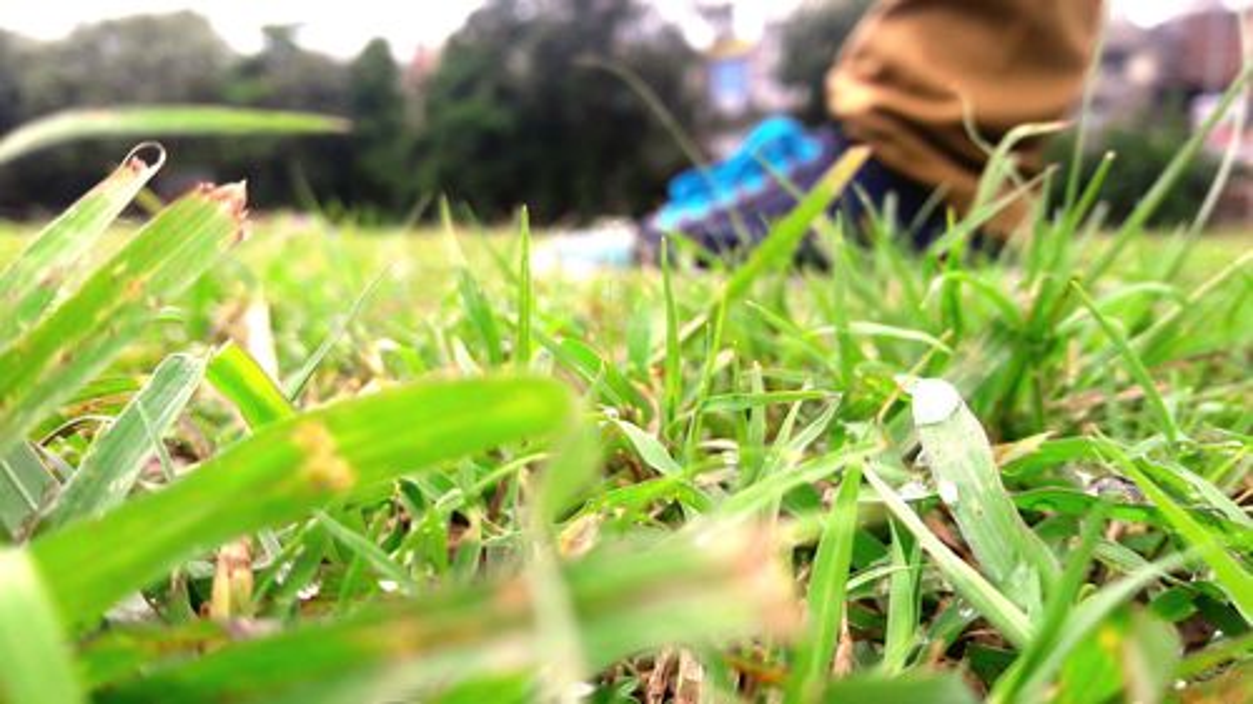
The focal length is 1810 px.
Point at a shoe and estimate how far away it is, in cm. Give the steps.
Location: (775, 191)
Edge pixels: (645, 219), (925, 186)
Apparent size = sqrt((925 - 645)^2 + (219 - 186)^2) = 282 px
Actual size ≈ 23.0 cm
Depth = focal length * actual size / apparent size = 1810 * 23.0 / 282 = 147.6 cm
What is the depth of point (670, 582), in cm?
60.0
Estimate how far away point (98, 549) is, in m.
0.619
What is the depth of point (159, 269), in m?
0.660
